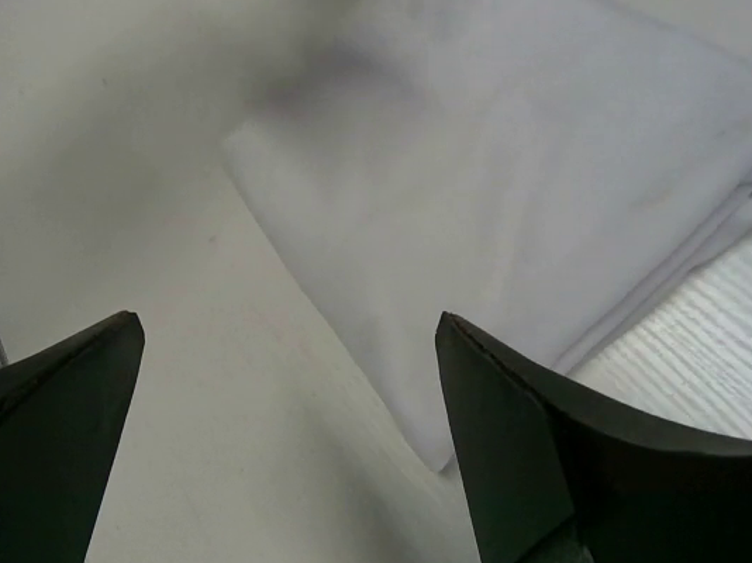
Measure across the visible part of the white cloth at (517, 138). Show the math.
Physical size: about 21.7 cm
Edges: (315, 303), (659, 24)
Apparent size = sqrt((659 - 315)^2 + (303 - 24)^2) = 443 px
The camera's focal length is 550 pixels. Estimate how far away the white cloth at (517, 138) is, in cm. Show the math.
Depth = focal length * physical size / apparent size = 550 * 21.7 / 443 = 26.9 cm
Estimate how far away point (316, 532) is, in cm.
28.2
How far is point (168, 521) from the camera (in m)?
0.329
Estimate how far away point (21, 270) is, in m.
0.461
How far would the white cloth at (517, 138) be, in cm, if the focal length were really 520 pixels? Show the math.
Depth = focal length * physical size / apparent size = 520 * 21.7 / 443 = 25.5 cm
